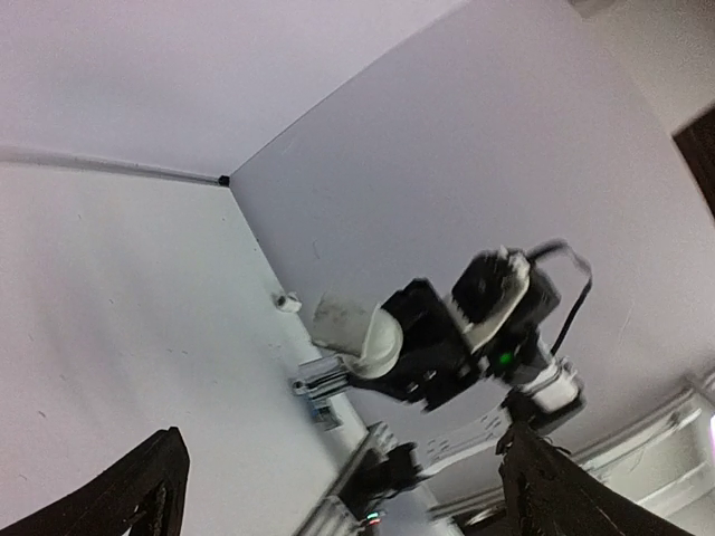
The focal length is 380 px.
### Is the spot at (494, 309) or the spot at (493, 127) the nearer one?
The spot at (494, 309).

### Quick check: how far is the spot at (493, 127) from the spot at (596, 256) in cm?
Around 35 centimetres.

### Which has more distance from the camera: the spot at (596, 256) or the spot at (238, 481)?
The spot at (596, 256).

